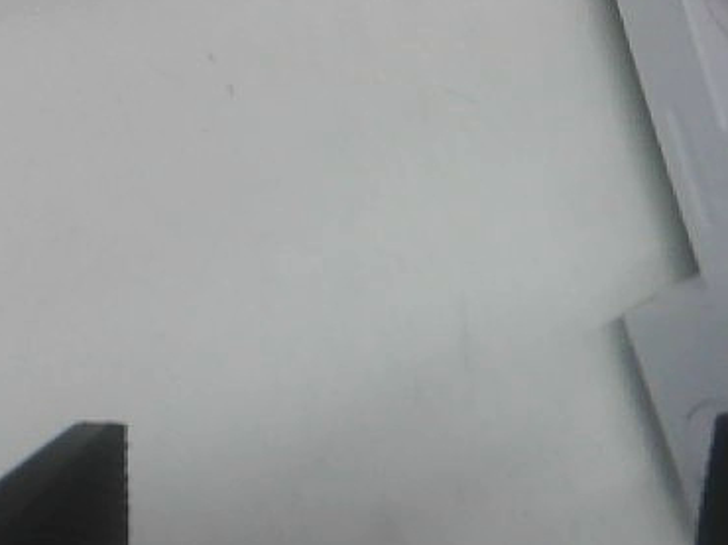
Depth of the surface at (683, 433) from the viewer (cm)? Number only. 31
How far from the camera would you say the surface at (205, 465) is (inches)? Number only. 11
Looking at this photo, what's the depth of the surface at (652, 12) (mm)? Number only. 274
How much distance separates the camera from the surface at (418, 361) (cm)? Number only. 30
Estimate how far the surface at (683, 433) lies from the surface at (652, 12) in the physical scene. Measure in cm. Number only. 13
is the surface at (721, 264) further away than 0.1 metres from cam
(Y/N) Y
